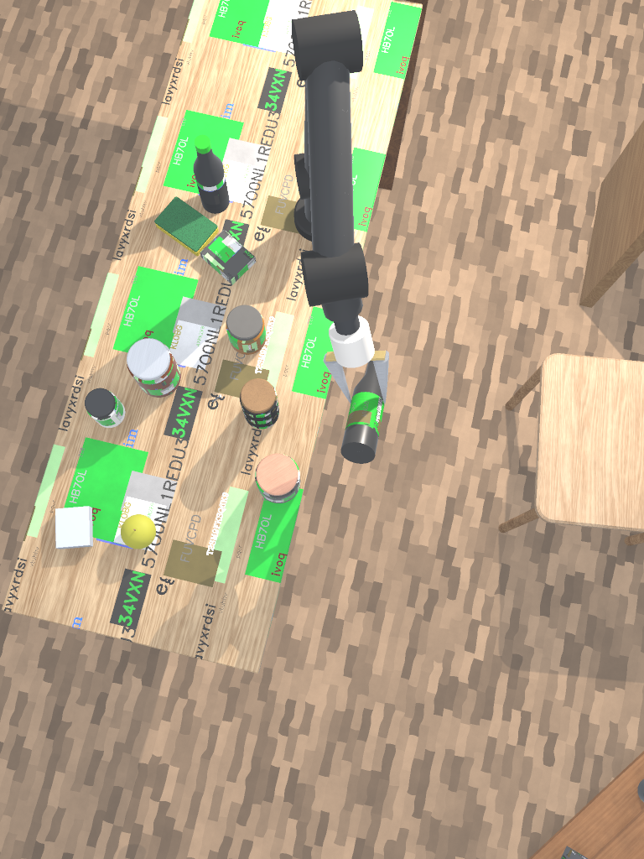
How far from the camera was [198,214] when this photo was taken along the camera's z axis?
1.776 m

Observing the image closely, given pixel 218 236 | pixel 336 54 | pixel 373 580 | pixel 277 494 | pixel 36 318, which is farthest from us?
pixel 36 318

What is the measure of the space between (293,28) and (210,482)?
2.789 feet

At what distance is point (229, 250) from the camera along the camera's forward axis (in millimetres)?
1759

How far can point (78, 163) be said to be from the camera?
2770mm

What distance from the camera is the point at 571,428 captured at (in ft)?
6.970

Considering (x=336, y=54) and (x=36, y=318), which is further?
(x=36, y=318)

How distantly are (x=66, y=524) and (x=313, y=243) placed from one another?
29.81 inches

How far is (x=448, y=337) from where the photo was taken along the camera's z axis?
8.715ft

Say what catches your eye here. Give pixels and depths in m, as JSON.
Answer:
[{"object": "jar", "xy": [246, 330], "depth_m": 1.646}]

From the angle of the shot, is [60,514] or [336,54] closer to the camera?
[336,54]

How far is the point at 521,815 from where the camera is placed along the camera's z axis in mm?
2353

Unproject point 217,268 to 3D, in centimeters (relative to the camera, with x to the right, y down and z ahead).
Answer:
(-21.8, -33.5, 175.4)

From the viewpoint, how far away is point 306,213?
174.6 cm

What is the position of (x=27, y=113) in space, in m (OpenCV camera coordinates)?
(-0.985, -1.055, 2.807)

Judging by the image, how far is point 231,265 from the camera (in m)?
1.752

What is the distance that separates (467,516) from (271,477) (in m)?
1.109

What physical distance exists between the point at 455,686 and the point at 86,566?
124.9 cm
